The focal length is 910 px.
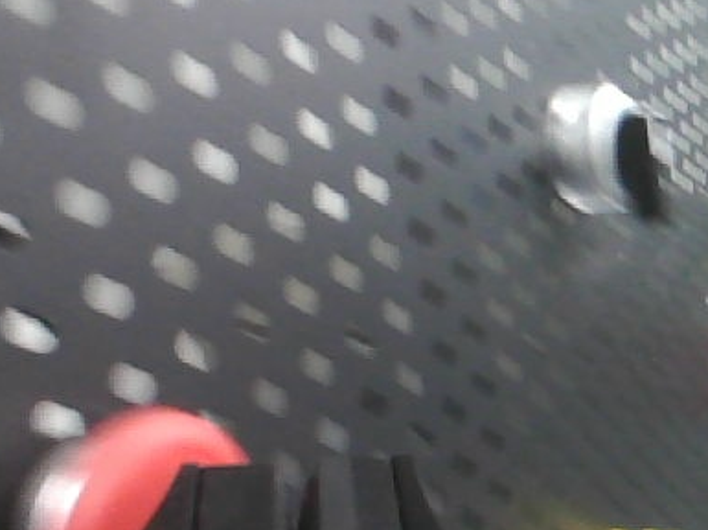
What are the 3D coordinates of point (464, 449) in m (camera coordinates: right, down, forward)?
(0.030, 0.049, 0.243)

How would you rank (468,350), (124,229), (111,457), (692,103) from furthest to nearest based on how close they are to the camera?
1. (692,103)
2. (468,350)
3. (124,229)
4. (111,457)

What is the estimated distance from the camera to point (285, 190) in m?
0.188

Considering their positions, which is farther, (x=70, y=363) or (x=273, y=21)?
(x=273, y=21)

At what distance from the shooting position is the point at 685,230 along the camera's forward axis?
383 mm

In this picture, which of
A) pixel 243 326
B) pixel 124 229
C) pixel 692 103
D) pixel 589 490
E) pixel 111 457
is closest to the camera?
pixel 111 457

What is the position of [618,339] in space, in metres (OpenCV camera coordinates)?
(0.092, 0.026, 0.321)

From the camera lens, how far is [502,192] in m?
0.262

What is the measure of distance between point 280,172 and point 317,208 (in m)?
0.014

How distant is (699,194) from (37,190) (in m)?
0.322

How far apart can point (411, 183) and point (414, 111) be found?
0.058 ft

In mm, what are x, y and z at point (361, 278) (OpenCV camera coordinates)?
(2, 3, 208)

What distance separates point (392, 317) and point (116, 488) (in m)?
0.099

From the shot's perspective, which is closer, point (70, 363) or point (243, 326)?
point (70, 363)

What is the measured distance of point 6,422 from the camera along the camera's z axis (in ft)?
0.452

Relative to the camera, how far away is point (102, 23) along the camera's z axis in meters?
0.153

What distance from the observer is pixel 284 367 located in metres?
0.185

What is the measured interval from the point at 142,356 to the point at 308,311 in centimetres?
4.5

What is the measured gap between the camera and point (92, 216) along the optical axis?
15.2 cm

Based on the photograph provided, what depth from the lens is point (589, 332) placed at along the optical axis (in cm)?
30.1

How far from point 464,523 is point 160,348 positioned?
11.7 centimetres

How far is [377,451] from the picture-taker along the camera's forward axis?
207 millimetres

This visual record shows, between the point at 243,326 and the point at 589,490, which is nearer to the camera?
the point at 243,326
